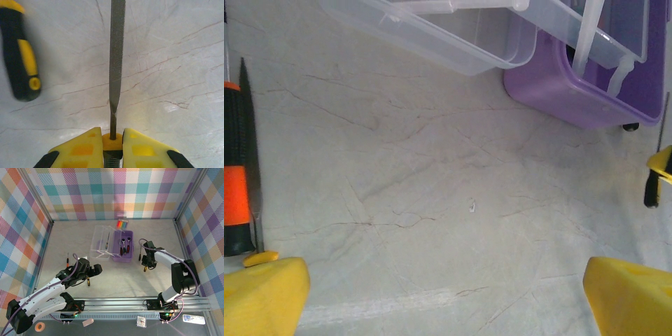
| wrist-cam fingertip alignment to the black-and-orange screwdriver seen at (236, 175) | Left 115 mm, up 3 mm |
